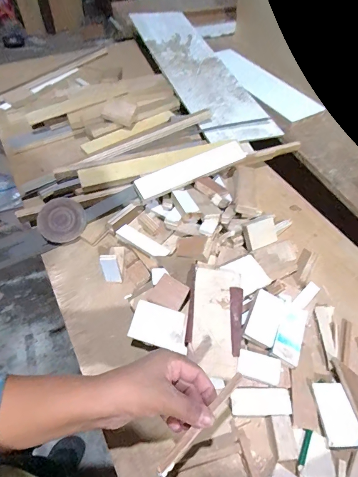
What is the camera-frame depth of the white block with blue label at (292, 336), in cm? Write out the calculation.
Edges: (296, 307), (284, 361)
Physical span parallel to the image plane ≈ 8.3 cm
Span in pixels = √((296 − 284)² + (361 − 307)²) = 55 px
Focal length ≈ 310 px
Distance from the camera = focal length × physical span / span in pixels = 310 × 8.3 / 55 = 46.8 cm
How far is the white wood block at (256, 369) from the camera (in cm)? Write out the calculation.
Edges: (237, 361), (280, 374)
Physical span parallel to the image plane ≈ 6.2 cm
Span in pixels = √((280 − 237)² + (374 − 361)²) = 45 px
Distance from the camera = focal length × physical span / span in pixels = 310 × 6.2 / 45 = 42.7 cm
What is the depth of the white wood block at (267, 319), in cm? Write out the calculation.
Edges: (272, 294), (256, 344)
Physical span parallel to the image plane ≈ 7.9 cm
Span in pixels = √((272 − 256)² + (344 − 294)²) = 52 px
Distance from the camera = focal length × physical span / span in pixels = 310 × 7.9 / 52 = 47.1 cm
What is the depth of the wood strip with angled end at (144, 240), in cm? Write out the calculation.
Edges: (119, 229), (165, 256)
Physical span parallel to the image plane ≈ 9.5 cm
Span in pixels = √((165 − 119)² + (256 − 229)²) = 53 px
Distance from the camera = focal length × physical span / span in pixels = 310 × 9.5 / 53 = 55.6 cm
